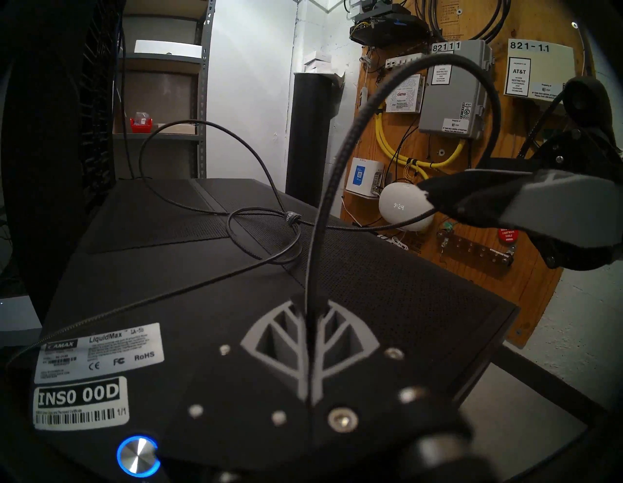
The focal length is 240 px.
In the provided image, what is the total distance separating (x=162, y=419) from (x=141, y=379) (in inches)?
0.95

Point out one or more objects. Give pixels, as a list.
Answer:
- cable [340, 158]
- blue-lit round button [138, 455]

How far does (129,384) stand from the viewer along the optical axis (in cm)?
8.8

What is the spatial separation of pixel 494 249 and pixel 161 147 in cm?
177.1

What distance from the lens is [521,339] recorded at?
0.816 meters

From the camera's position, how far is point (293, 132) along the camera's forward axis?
158.8 centimetres

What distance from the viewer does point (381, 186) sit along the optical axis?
129.3 cm

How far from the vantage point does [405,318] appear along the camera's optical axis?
160mm

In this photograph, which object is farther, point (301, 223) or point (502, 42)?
point (502, 42)

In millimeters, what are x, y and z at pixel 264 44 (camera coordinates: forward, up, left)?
(1422, 1310, 305)

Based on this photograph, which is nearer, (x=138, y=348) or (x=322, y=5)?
(x=138, y=348)

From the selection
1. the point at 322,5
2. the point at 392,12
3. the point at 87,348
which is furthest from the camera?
the point at 322,5

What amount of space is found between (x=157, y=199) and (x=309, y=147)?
4.505 ft

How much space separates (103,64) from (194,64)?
91.3 centimetres

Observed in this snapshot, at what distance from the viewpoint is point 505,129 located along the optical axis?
755 millimetres

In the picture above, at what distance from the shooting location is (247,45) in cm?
136.9

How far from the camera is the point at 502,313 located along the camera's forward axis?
0.562 ft

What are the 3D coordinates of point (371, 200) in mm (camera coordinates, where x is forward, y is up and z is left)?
(1375, 229, -362)
